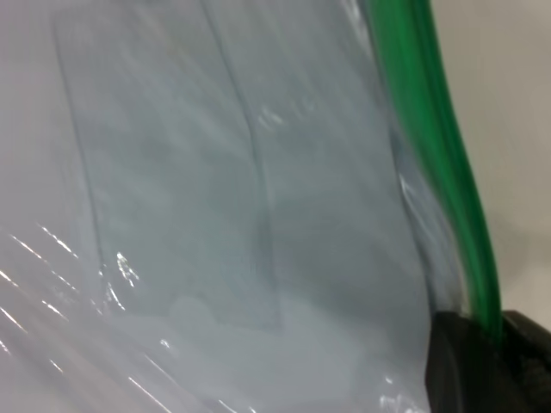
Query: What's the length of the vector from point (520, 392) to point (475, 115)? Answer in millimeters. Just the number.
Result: 128
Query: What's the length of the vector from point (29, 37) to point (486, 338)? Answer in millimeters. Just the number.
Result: 163
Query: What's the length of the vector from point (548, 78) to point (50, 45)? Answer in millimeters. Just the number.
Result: 178
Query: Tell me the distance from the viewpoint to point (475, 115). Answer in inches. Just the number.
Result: 7.7
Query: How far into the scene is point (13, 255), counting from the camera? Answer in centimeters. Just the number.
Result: 18.8
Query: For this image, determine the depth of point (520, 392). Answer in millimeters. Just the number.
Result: 92
